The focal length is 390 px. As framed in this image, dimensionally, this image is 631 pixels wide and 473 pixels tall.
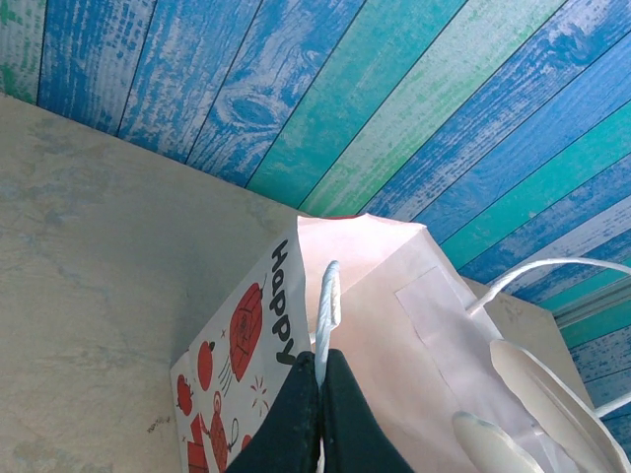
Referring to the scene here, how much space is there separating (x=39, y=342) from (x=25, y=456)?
3.50 inches

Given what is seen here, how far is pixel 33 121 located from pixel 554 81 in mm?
646

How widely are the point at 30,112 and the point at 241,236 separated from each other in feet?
0.94

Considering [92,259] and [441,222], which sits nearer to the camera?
[92,259]

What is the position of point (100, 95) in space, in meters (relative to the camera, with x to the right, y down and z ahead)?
(-0.271, -0.177, 0.476)

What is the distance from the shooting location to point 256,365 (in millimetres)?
215

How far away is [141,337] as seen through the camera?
38.1 centimetres

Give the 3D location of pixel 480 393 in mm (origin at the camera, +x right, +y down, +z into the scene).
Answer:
(102, 98, 238)

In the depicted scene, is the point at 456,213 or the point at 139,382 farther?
the point at 456,213

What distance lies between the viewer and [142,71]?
18.03 inches

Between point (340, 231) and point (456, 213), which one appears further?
point (456, 213)

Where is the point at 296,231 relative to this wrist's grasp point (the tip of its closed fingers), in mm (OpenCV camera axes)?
(-12, -36, 105)

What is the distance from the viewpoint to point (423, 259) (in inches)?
10.60

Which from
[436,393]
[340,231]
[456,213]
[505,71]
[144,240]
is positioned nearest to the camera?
[340,231]

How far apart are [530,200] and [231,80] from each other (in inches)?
20.61

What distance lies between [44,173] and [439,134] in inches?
19.61

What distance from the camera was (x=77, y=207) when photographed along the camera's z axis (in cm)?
42.0

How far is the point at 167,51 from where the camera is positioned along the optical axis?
44.2 cm

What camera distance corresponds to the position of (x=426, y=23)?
433 millimetres

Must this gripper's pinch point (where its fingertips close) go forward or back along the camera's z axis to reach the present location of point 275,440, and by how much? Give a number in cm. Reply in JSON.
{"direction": "back", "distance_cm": 3.9}

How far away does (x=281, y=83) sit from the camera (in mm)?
480

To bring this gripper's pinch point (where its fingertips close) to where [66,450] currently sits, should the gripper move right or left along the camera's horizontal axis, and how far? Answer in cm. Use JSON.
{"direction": "left", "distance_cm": 20.0}

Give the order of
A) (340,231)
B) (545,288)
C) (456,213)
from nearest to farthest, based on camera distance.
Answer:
(340,231) < (456,213) < (545,288)

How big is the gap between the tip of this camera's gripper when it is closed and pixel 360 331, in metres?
0.23

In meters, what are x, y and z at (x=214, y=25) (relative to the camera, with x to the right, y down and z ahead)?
(-0.114, -0.235, 0.423)

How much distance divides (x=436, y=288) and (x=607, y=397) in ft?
2.77

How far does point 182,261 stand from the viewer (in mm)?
454
